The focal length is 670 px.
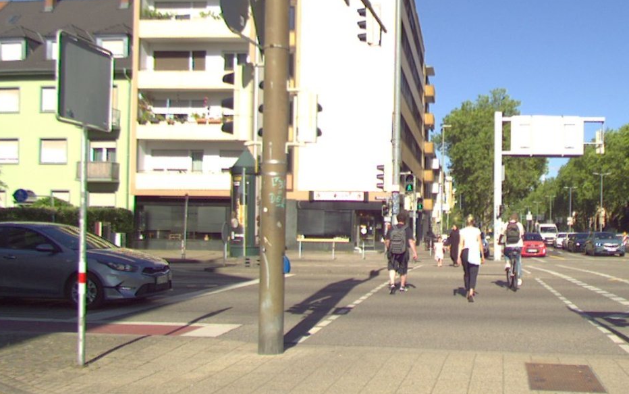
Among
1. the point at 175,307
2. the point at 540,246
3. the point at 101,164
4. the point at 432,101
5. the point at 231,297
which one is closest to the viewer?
the point at 175,307

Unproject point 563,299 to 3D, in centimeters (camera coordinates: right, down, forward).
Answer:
(489, 195, 1266)

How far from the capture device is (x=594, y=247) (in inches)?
1553

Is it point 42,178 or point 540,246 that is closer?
point 540,246

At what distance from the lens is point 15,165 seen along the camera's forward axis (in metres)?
42.8

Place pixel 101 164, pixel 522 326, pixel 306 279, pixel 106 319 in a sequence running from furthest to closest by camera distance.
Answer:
1. pixel 101 164
2. pixel 306 279
3. pixel 106 319
4. pixel 522 326

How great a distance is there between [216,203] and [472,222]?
2795 centimetres

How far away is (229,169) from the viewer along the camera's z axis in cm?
4010

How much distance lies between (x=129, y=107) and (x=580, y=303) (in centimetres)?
3344

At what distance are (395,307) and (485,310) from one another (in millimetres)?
1598

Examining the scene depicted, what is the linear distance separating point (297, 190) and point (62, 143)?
1400 centimetres

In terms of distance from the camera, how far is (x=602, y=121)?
31.7 metres

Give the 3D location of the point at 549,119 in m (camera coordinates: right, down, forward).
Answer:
(11.66, -3.73, 32.21)

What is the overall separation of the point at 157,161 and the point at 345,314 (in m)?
32.0

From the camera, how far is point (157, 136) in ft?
131

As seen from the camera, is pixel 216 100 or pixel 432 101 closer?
pixel 216 100

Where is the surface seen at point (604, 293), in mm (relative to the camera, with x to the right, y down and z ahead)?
(6201, 2014, 13668)

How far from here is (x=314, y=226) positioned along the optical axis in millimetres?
40666

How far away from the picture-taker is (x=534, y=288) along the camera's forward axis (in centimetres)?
1521

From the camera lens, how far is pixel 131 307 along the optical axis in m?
12.3

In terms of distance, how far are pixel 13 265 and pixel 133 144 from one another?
93.3 ft

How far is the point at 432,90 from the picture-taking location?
221 feet

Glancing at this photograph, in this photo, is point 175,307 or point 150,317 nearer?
point 150,317
